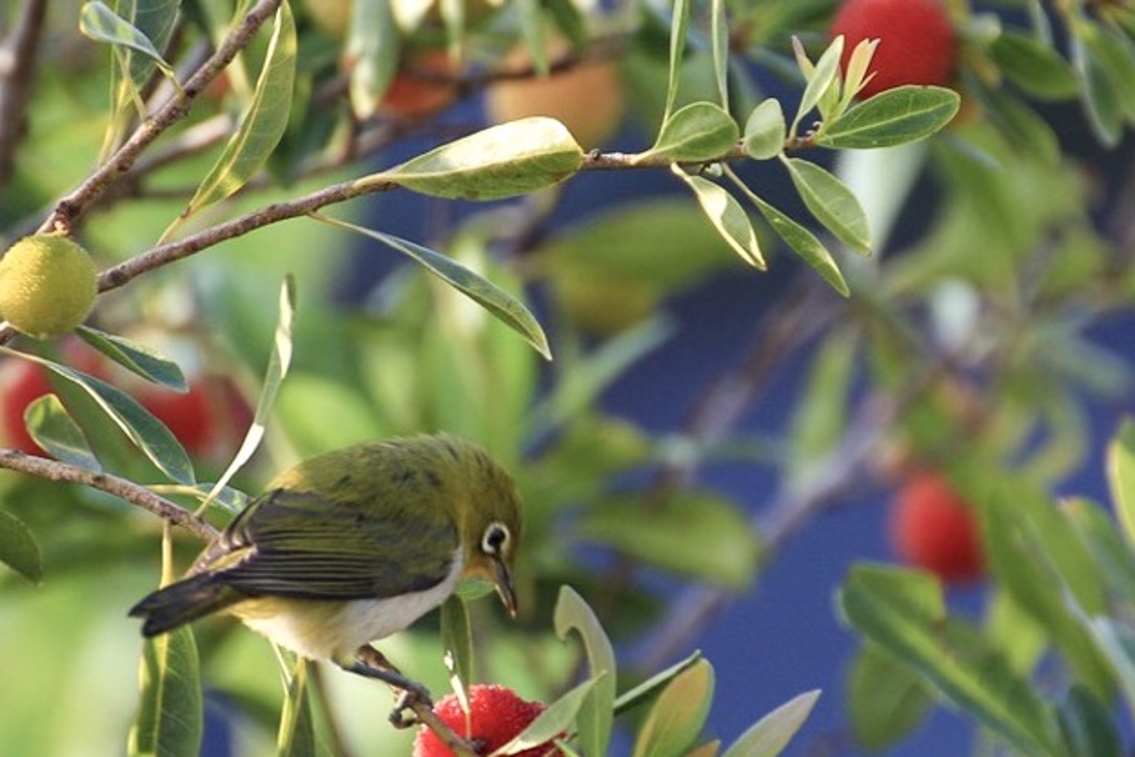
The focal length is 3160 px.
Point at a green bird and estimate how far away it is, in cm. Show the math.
Position in the image: (355, 550)
Edges: (146, 625), (518, 494)
Size in pixels = sqrt((518 - 146)^2 + (625 - 494)^2) = 394 px
Actual size: about 10.7 cm
Distance = focal length * actual size / size in pixels = 3160 * 10.7 / 394 = 85.8 cm
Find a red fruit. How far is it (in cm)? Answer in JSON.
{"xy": [487, 737], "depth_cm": 76.8}
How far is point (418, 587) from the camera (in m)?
0.858
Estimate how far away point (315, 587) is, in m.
0.821
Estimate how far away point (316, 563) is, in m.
0.830
